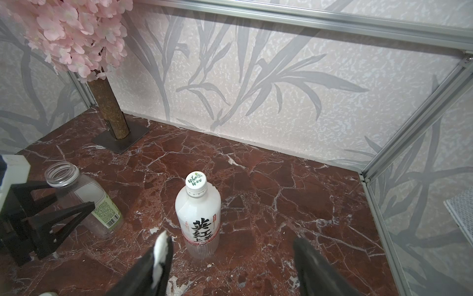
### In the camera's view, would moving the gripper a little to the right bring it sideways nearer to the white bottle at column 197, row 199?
no

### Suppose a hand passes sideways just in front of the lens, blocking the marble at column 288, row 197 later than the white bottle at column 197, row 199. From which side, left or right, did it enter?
left

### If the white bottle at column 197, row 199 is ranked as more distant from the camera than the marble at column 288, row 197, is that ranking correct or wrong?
wrong

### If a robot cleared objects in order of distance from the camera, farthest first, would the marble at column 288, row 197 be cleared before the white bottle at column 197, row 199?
yes

